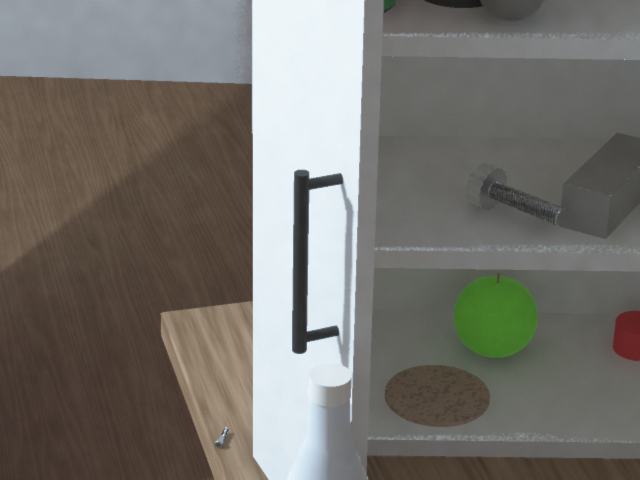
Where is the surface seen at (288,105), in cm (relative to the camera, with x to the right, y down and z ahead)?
(-2.3, -9.9, 133.9)

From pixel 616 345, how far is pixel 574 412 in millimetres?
113

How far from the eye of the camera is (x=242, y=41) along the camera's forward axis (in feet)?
14.038

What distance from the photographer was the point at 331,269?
4.322 feet

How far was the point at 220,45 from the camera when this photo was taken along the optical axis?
168.74 inches

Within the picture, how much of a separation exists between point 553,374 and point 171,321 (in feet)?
1.238

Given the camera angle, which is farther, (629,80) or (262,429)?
(629,80)

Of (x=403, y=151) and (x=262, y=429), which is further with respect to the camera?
(x=403, y=151)

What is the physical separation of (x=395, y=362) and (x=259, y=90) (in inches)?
15.29

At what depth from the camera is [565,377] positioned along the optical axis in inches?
65.60

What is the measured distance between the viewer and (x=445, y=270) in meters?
1.743

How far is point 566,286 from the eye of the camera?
1.752m

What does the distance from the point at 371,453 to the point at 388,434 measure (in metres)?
0.022

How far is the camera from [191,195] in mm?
3819

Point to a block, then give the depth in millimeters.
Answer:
(604,188), 1498 millimeters

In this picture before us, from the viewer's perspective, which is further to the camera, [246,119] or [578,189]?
[246,119]

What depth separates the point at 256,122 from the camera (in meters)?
1.411

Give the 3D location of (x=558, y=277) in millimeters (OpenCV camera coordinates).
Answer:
(230, 36, 1747)
